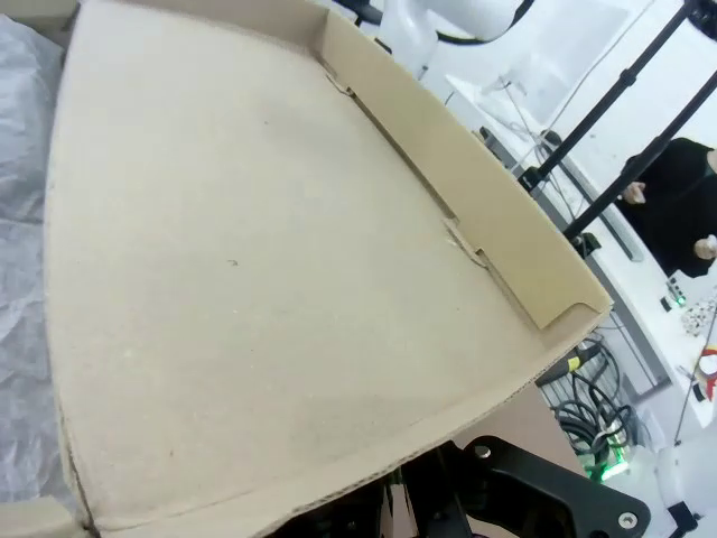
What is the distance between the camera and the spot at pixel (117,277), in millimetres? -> Approx. 122 millimetres.
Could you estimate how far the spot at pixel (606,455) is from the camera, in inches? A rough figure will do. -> Approx. 18 inches.
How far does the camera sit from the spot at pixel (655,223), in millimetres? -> Approx. 1185 millimetres.
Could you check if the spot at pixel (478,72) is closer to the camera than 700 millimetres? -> No.
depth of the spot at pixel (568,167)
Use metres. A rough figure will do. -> Approx. 1.11 metres.
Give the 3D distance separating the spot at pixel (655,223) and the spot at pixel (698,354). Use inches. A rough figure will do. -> Approx. 22 inches.
